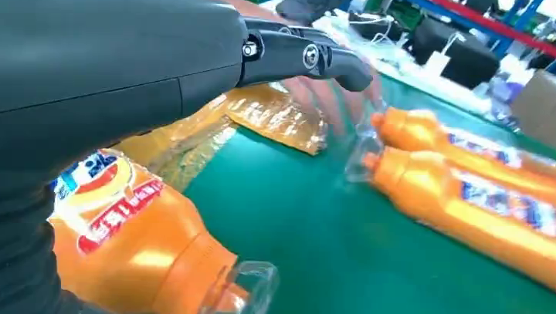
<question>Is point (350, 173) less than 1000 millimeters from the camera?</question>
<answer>yes</answer>
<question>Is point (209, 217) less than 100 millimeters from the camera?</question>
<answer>no</answer>
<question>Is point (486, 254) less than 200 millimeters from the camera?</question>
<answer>no</answer>
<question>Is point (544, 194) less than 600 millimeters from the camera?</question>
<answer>yes</answer>
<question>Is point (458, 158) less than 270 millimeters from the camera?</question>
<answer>no</answer>
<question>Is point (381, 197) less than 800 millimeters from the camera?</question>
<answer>yes</answer>
